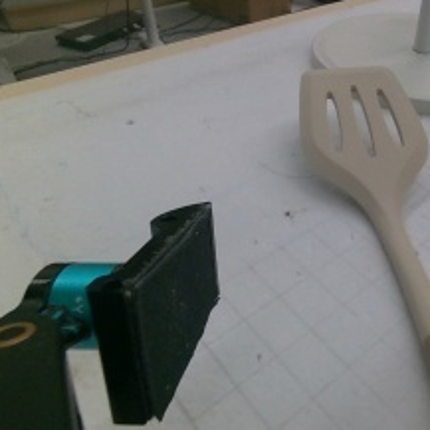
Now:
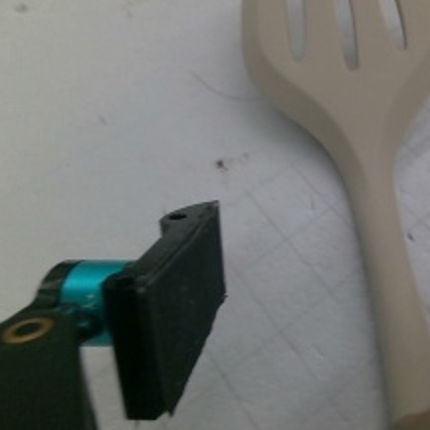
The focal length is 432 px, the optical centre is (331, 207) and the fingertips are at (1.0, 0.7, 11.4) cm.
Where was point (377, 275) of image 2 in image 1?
[400, 273]
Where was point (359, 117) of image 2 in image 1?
[379, 183]
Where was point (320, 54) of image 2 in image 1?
[352, 147]
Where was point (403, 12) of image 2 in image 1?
[399, 126]
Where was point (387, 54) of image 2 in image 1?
[392, 148]
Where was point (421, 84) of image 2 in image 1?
[414, 165]
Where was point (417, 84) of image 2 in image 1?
[411, 165]
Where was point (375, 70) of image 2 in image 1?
[386, 157]
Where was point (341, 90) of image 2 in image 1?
[367, 167]
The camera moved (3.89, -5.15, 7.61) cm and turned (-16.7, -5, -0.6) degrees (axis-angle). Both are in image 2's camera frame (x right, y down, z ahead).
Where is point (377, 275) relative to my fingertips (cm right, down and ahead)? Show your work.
Match in image 1: (400, 273)
Lens distortion: small
With the camera's turn undone = (400, 273) rotated by (16.7, 5, 0.6) degrees = (439, 147)
Shift in y = 147 - 275 = -128 px
Pixels from centre = 147 - 207 = -60 px
Depth = (focal length * move down - pixels from centre * move ahead) / shift = (432 * (-5.15) - (-60) * 7.61) / (-128) = (-2224.8 - (-456.6)) / (-128) = -1768.2 / (-128) = 13.8 cm
Right of the camera = (x - centre x) * depth / focal length = (377 - 331) * 13.8 / 432 = 1.5 cm
Down from the camera = (y - centre y) * depth / focal length = (275 - 207) * 13.8 / 432 = 2.2 cm
From the fingertips = (right, down, depth) - fingertips = (1.5, 2.2, 13.8) - (1.0, 0.7, 11.4) = (0.5, 1.5, 2.4) cm
Between the fingers? no
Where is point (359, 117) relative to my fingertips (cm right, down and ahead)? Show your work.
Match in image 1: (379, 183)
Lens distortion: small
With the camera's turn undone = (379, 183) rotated by (16.7, 5, 0.6) degrees = (423, 50)
Shift in y = 50 - 117 = -67 px
Pixels from centre = 50 - 207 = -157 px
Depth = (focal length * move down - pixels from centre * move ahead) / shift = (432 * (-5.15) - (-157) * 7.61) / (-67) = (-2224.8 - (-1194.77)) / (-67) = -1030.03 / (-67) = 15.4 cm
Right of the camera = (x - centre x) * depth / focal length = (359 - 331) * 15.4 / 432 = 1.0 cm
Down from the camera = (y - centre y) * depth / focal length = (117 - 207) * 15.4 / 432 = -3.2 cm
From the fingertips = (right, down, depth) - fingertips = (1.0, -3.2, 15.4) - (1.0, 0.7, 11.4) = (0.0, -3.9, 4.0) cm
Between the fingers? no
